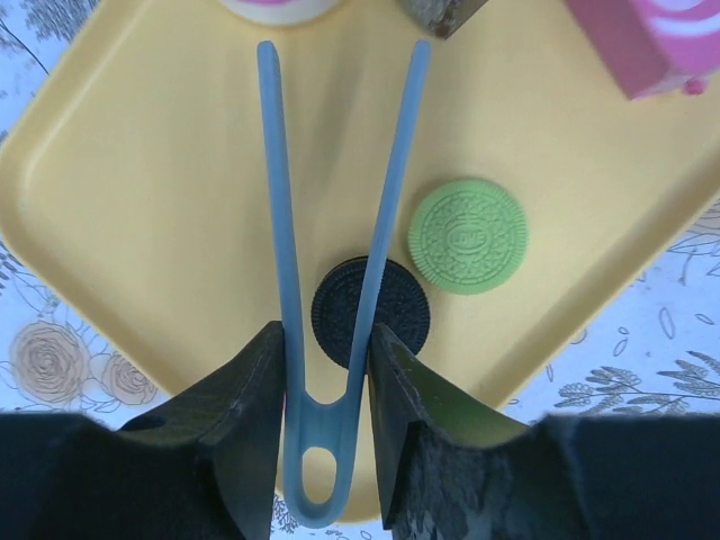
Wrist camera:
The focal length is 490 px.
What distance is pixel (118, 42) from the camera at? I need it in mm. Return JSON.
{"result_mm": 193}
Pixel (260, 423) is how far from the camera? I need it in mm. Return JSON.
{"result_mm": 88}
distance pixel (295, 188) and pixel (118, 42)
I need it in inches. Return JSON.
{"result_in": 3.7}
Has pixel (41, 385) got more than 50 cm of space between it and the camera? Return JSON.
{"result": false}
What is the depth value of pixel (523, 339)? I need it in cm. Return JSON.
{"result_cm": 19.8}
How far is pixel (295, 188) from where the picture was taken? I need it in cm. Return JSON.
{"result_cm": 19.6}
